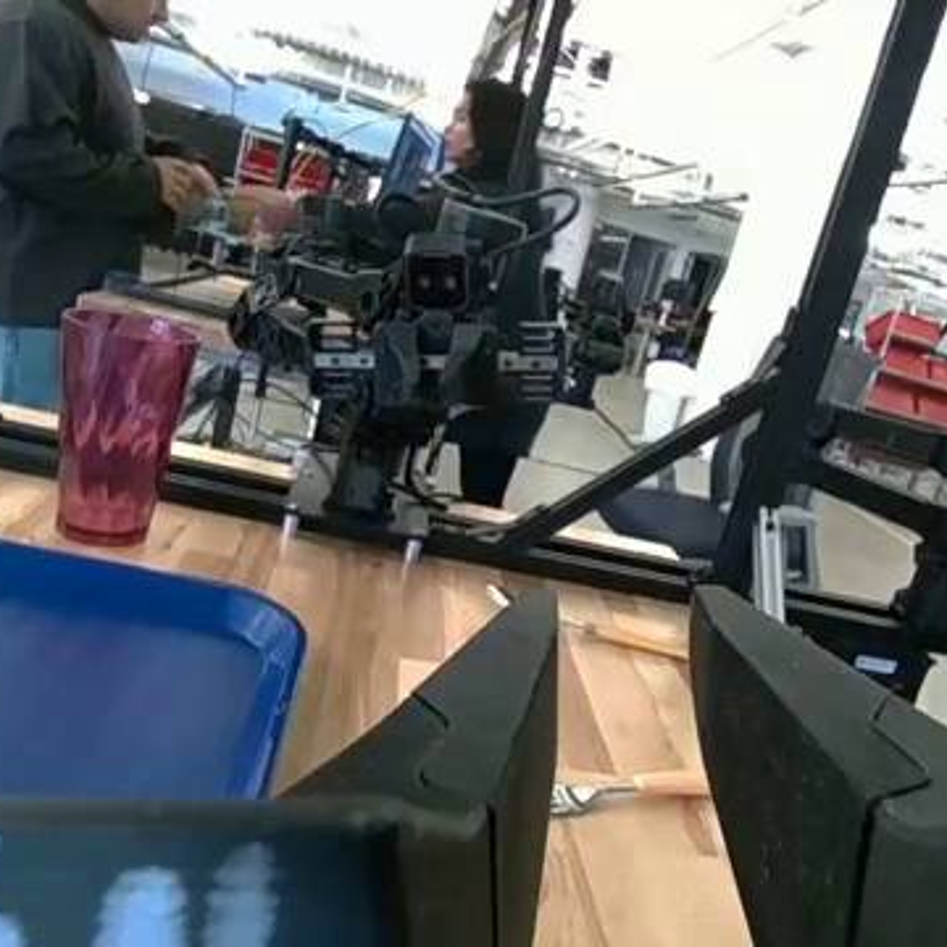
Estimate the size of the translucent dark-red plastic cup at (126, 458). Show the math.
Actual span ≈ 17.0 cm
Opposite edges: (124, 543), (130, 312)
Span in pixels = √((130 - 124)² + (543 - 312)²) = 231 px
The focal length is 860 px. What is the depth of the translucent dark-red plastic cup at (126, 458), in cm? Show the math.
Depth = focal length · actual span / span in pixels = 860 · 17.0 / 231 = 63.3 cm
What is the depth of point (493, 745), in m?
0.066
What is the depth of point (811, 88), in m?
4.590
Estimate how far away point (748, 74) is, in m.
4.678
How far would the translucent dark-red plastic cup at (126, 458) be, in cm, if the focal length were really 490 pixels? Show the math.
Depth = focal length · actual span / span in pixels = 490 · 17.0 / 231 = 36.1 cm
